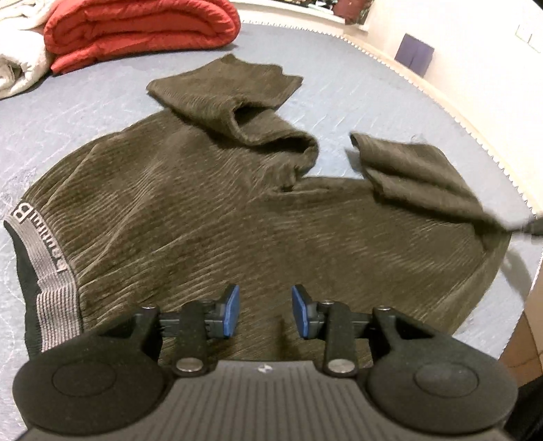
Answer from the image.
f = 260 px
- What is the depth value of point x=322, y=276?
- 24.5 centimeters
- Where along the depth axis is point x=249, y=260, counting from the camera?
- 23.2 centimeters
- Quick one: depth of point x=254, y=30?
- 93.3 centimeters
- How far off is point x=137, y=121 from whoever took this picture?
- 36.0 centimeters
